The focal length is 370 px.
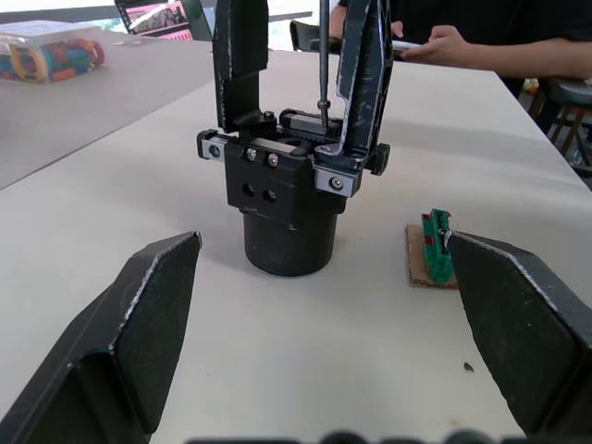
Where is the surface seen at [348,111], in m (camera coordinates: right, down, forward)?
(0.020, -0.041, 0.135)

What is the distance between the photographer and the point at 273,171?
0.141 meters

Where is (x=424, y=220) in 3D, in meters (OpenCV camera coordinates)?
(0.074, 0.001, 0.207)

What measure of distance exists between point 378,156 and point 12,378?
172 millimetres

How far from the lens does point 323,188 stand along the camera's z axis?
0.484ft

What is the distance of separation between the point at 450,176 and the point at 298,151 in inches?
7.20

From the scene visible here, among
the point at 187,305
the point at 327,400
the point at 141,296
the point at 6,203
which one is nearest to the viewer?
the point at 141,296

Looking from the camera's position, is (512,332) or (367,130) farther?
(367,130)

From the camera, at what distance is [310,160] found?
0.142 meters

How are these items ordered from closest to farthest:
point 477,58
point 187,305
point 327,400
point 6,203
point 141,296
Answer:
point 141,296
point 187,305
point 327,400
point 6,203
point 477,58

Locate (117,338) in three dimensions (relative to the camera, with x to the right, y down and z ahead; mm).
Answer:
(-29, 19, 58)

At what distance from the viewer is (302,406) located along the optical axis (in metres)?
0.129

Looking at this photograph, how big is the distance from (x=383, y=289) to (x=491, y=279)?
4.05 inches

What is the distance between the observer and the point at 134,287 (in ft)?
0.220

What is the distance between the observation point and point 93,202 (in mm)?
240

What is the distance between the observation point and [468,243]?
89mm

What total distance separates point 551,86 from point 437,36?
0.820 feet

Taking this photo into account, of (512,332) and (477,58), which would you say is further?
(477,58)

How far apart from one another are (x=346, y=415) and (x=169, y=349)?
0.079m

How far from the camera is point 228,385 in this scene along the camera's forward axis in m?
0.136

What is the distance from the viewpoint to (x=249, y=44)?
151 mm

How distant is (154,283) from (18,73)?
51.2 centimetres

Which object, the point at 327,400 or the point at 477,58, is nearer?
the point at 327,400
